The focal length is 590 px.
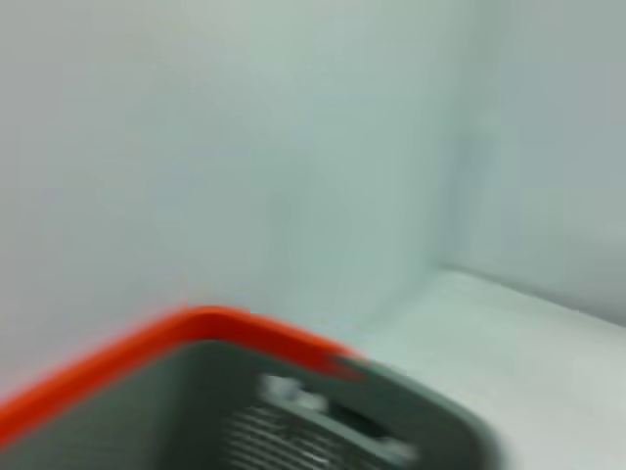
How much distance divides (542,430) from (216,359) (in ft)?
1.171

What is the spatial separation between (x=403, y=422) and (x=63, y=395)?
20.7 cm

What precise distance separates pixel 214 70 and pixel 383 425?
0.825 ft

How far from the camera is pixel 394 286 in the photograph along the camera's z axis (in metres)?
0.722

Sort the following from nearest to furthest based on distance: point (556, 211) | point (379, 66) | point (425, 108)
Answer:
point (379, 66)
point (425, 108)
point (556, 211)

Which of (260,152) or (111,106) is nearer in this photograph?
(111,106)

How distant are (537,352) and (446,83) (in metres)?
0.334

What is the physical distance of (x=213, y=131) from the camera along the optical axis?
1.299 ft

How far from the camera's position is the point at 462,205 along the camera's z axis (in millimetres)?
818

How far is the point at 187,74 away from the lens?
1.186 feet

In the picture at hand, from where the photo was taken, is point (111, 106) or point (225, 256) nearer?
point (111, 106)

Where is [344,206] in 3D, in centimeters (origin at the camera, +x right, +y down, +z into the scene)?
(3.6, -3.2, 56.2)

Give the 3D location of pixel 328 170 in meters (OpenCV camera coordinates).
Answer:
(0.019, -0.060, 0.520)

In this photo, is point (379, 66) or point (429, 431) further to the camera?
point (379, 66)

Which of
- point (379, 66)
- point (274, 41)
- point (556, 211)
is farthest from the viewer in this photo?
point (556, 211)

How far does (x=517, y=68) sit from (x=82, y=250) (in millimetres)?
584

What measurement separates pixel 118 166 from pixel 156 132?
0.104 feet

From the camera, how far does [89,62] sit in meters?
0.312

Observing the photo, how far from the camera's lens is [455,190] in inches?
30.56

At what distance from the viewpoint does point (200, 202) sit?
410 millimetres

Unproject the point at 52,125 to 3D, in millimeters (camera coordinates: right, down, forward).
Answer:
(-130, -58, 309)

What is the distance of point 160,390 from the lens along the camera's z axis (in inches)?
16.49

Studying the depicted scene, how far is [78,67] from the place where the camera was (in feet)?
1.012
